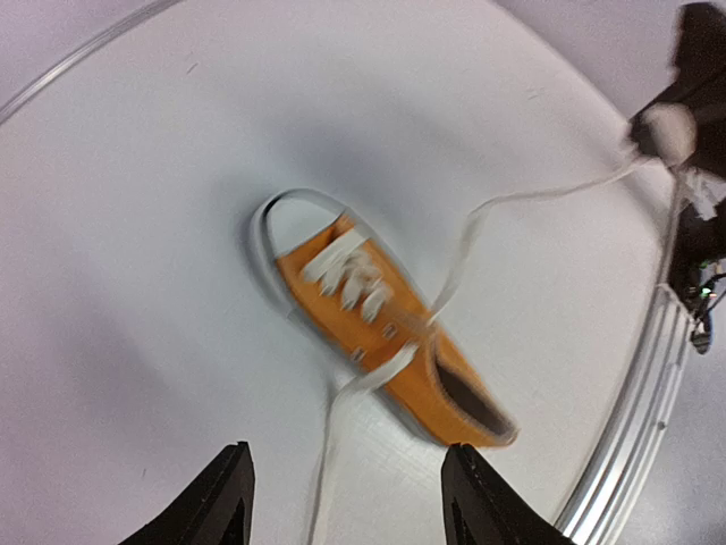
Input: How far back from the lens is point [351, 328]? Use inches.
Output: Somewhere near 10.3 in.
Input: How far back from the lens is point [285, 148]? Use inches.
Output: Somewhere near 13.3 in.
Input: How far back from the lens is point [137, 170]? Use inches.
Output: Somewhere near 11.8 in.
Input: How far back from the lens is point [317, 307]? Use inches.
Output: Somewhere near 10.4 in.
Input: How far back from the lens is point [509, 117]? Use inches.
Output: Somewhere near 16.7 in.
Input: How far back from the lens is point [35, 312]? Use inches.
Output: Somewhere near 9.6 in.
